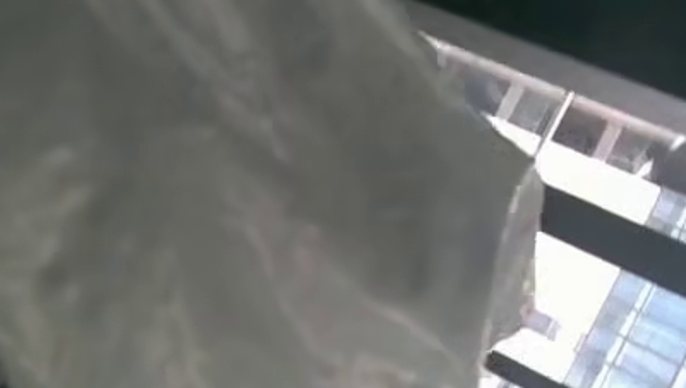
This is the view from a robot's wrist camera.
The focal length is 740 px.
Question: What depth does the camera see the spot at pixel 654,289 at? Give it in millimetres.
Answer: It's about 2944 millimetres away.

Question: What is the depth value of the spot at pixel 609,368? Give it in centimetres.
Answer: Close to 290.2 centimetres.

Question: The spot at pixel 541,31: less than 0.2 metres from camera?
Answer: no

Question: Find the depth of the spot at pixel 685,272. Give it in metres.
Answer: Somewhere near 2.923 metres.

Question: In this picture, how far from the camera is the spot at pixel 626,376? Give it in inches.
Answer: The spot at pixel 626,376 sits about 113.4 inches away.

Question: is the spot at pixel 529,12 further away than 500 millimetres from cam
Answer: no

